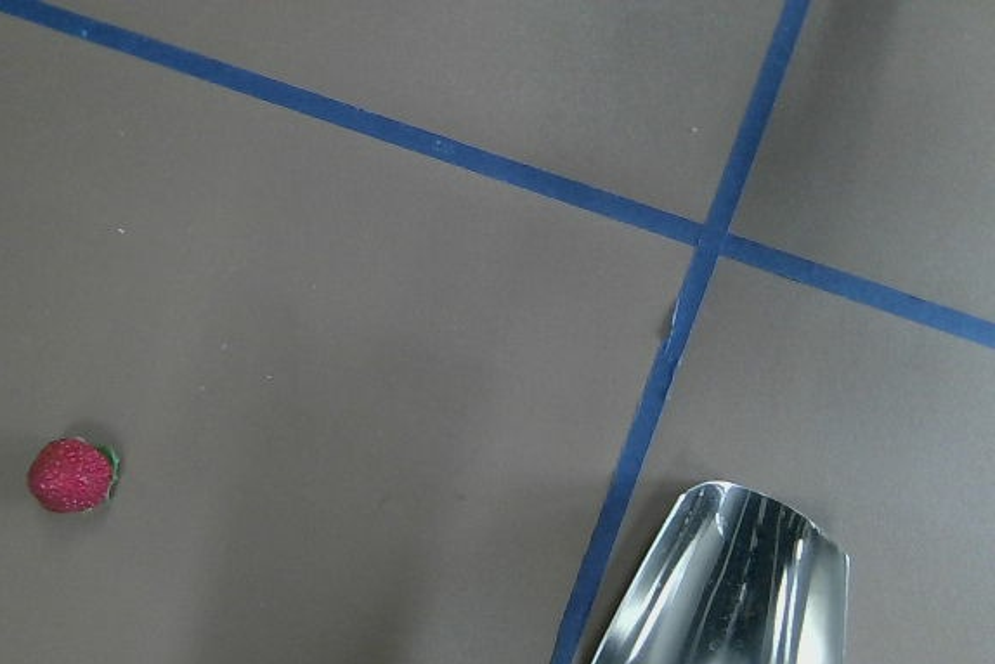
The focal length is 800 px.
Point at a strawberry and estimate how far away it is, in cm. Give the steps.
Pixel: (71, 475)
Edge pixels: (60, 511), (84, 441)
Span in pixels = sqrt((84 - 60)**2 + (511 - 441)**2) = 74 px
Real span ~ 3.0 cm
Depth = focal length * real span / span in pixels = 800 * 3.0 / 74 = 32.4 cm
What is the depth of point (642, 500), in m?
0.339
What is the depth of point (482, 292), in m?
0.343
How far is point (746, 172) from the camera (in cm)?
33.9
